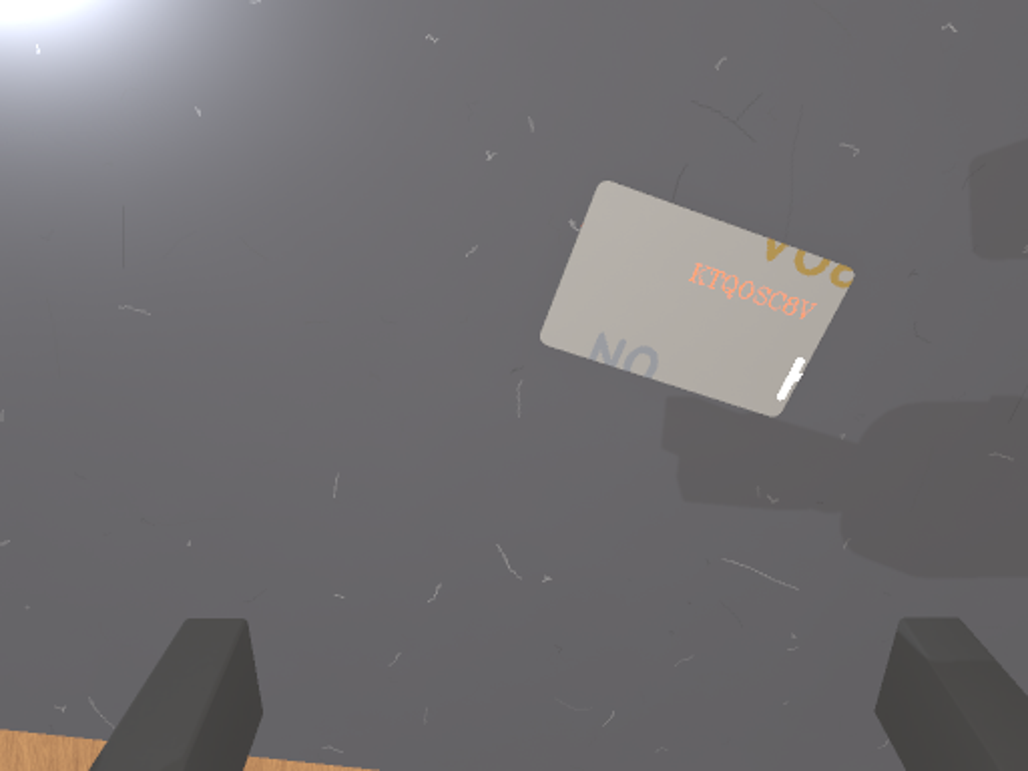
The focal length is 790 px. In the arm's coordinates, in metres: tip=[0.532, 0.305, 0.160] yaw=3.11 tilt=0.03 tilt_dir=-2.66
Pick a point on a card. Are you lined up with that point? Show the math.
Card: pixel (691, 300)
Spot straight below the gripper: (522, 316)
Offset right in the image ≈ 0.053 m
Offset up in the image ≈ 0.005 m
Image right, in the arm's axes = (cos(yaw), sin(yaw)) = (cos(3.11), sin(3.11)) = (-1.000, 0.032)
Image up, in the arm's axes = (-sin(yaw), cos(yaw)) = (-0.032, -1.000)
Move = offset right × image right + offset up × image up = 0.053 × (-1.000, 0.032) + 0.005 × (-0.032, -1.000) = (-0.053, -0.003) m
New position = tip + move = (0.532, 0.305) + (-0.053, -0.003) = (0.479, 0.302) m
Length of the move = √((-0.053)² + (-0.003)²) = 0.053 m
Lined up (within 0.02 m)? 0.053 ≥ 0.02, so no
